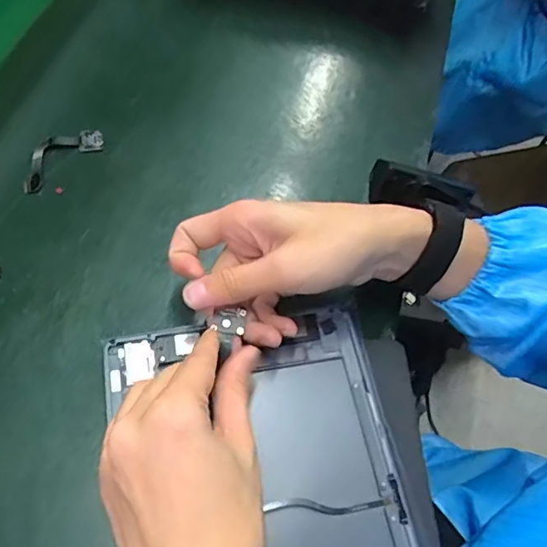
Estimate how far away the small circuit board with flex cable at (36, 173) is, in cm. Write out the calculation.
Opposite edges: (23, 185), (102, 133)
Real span ≈ 7.9 cm
Span in pixels = √((102 - 23)² + (185 - 133)²) = 95 px
Focal length ≈ 510 px
Distance from the camera = focal length × real span / span in pixels = 510 × 7.9 / 95 = 42.4 cm
